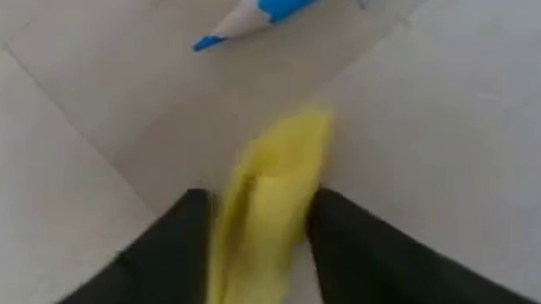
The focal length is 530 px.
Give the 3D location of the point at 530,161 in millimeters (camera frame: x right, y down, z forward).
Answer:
(47, 2, 101)

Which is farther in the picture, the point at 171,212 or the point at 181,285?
the point at 171,212

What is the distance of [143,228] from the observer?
0.330ft

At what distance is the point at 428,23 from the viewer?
0.092 metres

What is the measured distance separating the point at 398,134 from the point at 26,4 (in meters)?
0.070

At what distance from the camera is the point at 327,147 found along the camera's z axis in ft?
0.321

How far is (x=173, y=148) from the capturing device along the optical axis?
0.096 m

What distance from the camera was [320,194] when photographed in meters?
0.102

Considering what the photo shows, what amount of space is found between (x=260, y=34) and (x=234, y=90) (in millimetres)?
11

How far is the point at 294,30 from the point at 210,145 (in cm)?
2.6

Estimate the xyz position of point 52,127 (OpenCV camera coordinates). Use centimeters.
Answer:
(-4.0, -0.4, 9.4)

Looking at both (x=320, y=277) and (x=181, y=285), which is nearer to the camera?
(x=181, y=285)

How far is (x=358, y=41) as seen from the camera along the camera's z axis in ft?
0.303

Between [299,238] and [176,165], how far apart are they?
27 mm

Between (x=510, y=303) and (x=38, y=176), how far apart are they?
80 mm

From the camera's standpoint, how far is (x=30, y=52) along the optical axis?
90 mm

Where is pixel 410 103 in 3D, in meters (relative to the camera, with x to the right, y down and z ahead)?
(0.025, -0.009, 0.096)

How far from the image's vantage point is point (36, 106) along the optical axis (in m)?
0.093

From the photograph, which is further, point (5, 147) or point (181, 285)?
point (5, 147)

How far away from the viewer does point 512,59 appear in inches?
3.74
